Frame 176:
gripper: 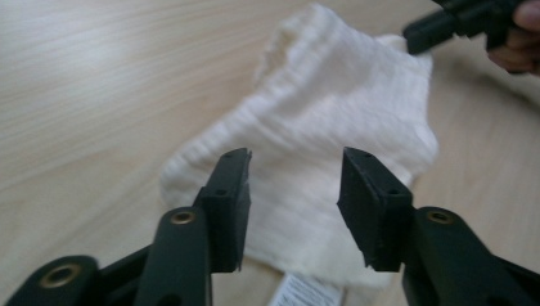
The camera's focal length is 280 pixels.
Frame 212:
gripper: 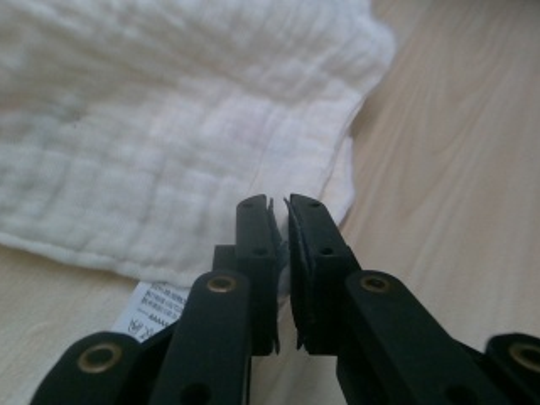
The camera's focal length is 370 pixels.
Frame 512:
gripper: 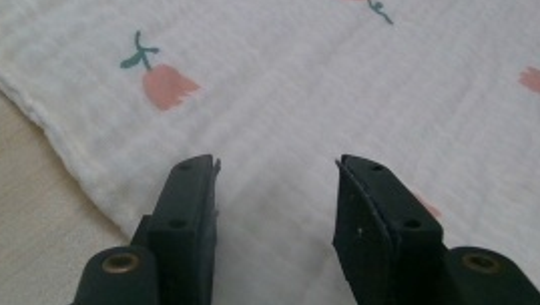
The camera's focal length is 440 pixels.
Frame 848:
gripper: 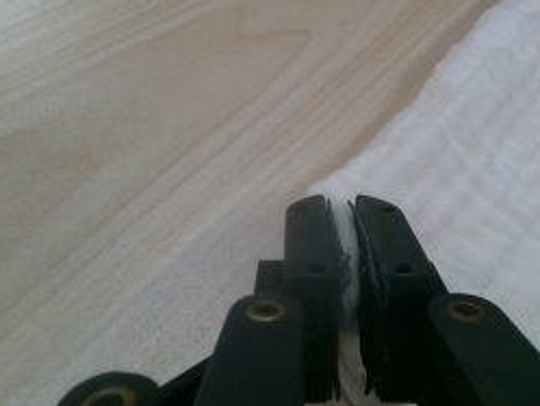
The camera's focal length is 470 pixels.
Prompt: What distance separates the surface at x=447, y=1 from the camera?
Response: 0.181 metres

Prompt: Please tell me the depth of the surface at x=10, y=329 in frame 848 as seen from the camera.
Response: 0.098 metres

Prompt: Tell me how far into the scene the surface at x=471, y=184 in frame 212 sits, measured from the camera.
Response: 0.169 metres

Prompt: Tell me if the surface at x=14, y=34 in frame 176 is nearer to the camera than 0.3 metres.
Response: yes

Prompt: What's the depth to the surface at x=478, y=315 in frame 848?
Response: 0.066 metres

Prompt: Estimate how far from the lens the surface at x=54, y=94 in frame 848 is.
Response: 0.129 metres

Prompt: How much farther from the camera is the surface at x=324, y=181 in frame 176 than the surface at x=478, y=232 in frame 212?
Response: 0.032 metres

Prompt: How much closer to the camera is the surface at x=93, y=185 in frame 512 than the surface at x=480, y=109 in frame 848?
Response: 0.028 metres

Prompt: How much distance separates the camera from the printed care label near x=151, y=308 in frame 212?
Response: 0.093 metres

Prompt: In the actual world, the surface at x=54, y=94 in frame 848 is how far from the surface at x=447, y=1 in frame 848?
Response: 0.146 metres

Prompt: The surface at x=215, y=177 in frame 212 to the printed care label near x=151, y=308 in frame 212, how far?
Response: 0.050 metres

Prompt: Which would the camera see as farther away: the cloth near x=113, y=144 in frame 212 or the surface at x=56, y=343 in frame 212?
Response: the cloth near x=113, y=144 in frame 212

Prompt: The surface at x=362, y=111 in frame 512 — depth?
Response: 0.160 metres

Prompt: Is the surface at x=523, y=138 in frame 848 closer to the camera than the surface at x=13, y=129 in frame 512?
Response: no

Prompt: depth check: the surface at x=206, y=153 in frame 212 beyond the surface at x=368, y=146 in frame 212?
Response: no

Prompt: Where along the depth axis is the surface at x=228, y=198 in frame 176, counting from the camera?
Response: 0.071 metres

